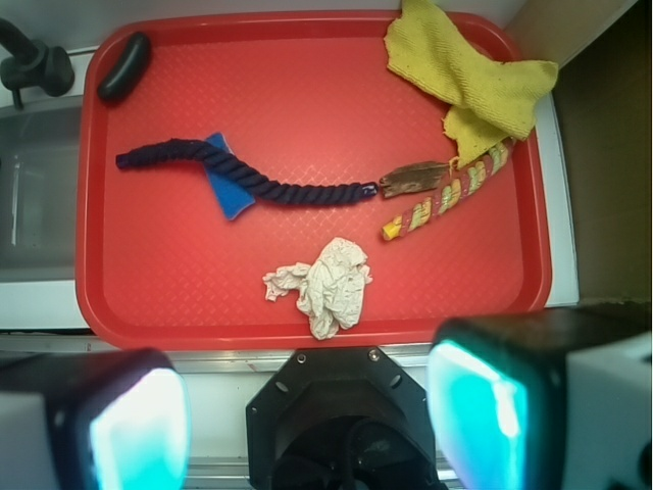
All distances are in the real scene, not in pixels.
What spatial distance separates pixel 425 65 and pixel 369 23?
66 mm

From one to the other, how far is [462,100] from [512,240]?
13.4 centimetres

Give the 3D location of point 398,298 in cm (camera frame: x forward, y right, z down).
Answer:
(29.0, 7.6, 4.2)

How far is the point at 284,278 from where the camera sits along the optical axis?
0.284 m

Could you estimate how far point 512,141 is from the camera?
301mm

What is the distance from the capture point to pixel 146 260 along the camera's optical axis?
28.9 centimetres

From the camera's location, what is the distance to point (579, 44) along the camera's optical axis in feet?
0.851

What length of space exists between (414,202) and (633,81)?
0.655 ft

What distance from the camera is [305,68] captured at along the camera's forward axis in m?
0.308

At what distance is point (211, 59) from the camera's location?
307mm

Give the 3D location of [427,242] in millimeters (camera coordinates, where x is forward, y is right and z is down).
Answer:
(295, 103, -7)

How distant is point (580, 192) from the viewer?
29.7cm

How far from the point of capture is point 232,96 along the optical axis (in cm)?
30.4

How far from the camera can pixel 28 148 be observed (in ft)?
0.979

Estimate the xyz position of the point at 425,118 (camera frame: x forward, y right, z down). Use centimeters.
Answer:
(30.6, 10.7, -12.1)

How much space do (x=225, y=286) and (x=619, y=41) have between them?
384 millimetres

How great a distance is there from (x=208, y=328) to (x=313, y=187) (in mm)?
148

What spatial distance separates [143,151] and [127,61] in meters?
0.086
